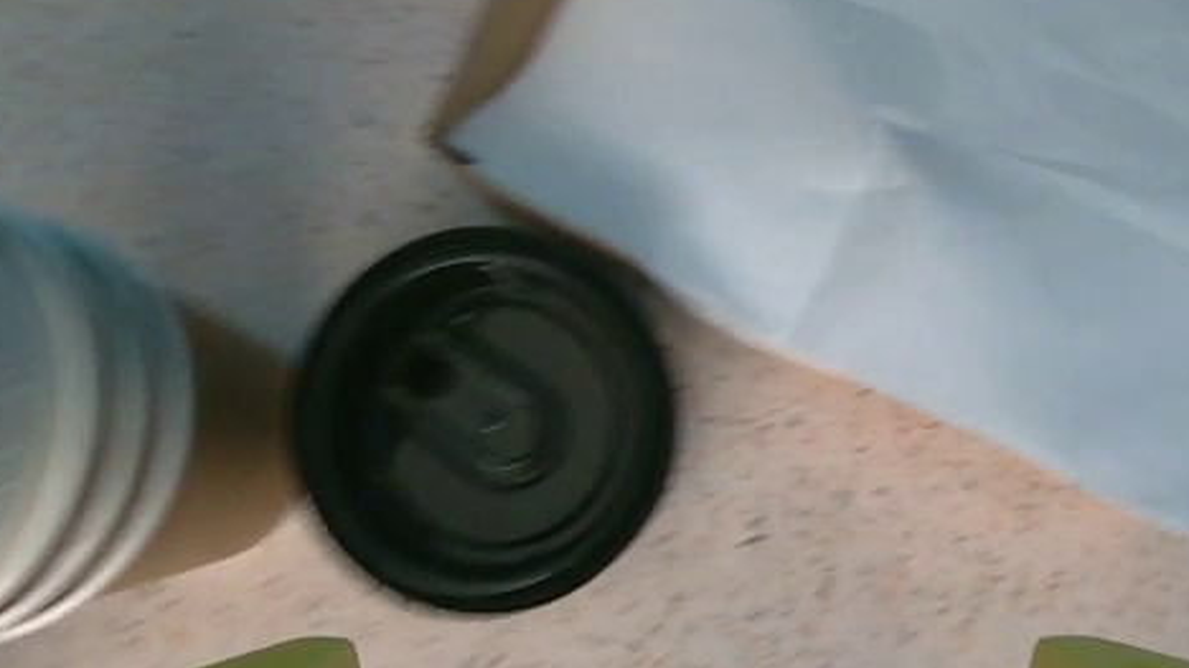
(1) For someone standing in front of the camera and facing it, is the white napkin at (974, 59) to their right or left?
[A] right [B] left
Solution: B
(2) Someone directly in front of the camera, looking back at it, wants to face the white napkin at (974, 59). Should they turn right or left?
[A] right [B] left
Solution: B
